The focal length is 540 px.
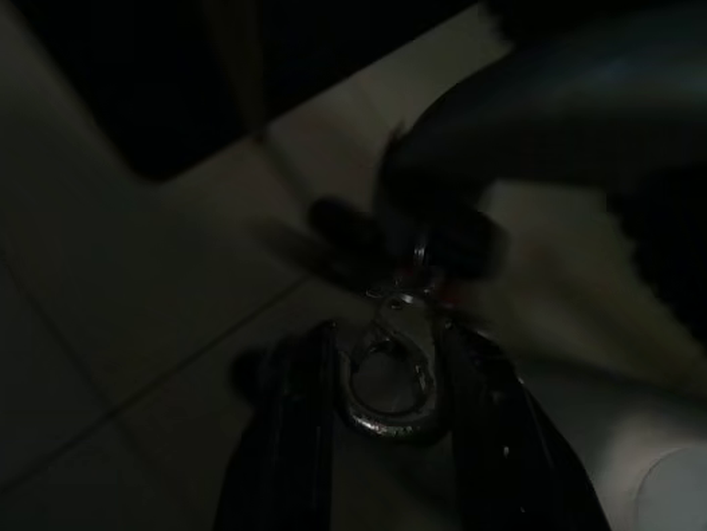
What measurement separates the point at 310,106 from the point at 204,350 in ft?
1.327

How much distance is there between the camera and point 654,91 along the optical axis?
194 millimetres

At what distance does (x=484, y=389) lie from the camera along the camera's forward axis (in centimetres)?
8.3

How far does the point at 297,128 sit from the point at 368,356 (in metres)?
0.765

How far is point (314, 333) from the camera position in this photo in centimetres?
9.9

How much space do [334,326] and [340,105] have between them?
2.625 feet

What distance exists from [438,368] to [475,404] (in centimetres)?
1.7

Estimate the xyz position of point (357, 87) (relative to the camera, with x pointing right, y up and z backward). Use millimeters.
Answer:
(7, 287, -873)

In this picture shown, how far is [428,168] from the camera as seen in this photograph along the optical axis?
239 millimetres

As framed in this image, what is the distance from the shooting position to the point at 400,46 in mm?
904

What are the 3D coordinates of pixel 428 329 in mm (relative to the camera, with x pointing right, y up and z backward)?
(15, -13, -108)

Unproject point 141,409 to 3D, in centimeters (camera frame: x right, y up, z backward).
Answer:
(-27.3, -18.6, -68.7)

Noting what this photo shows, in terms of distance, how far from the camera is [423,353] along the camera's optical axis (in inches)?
4.08

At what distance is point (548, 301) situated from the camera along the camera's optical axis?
0.874m

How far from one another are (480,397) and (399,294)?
3.9cm

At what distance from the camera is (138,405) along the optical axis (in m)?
0.687

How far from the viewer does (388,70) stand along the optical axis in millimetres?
895
